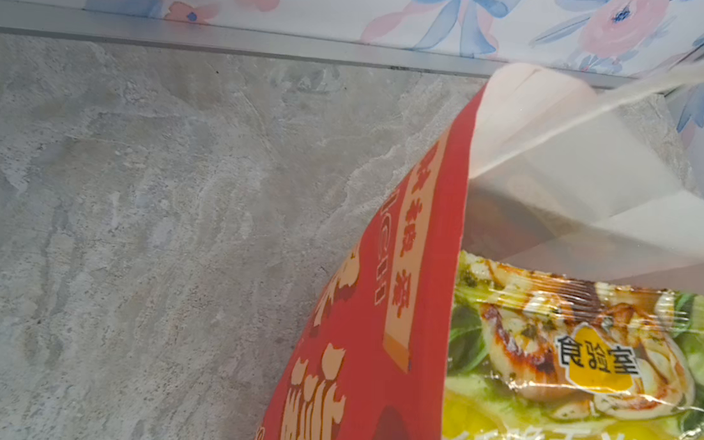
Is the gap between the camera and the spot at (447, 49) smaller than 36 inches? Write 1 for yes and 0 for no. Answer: 1
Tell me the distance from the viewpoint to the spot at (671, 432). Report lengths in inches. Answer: 4.9 inches from the camera.
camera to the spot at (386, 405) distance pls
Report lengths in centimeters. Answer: The camera is 12.2 centimeters from the spot at (386, 405).
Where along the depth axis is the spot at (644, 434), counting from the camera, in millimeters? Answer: Around 124 millimeters.
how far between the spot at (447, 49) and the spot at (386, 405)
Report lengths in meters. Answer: Around 0.493 meters, point to point.
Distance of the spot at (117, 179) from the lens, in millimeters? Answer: It's 351 millimeters away.
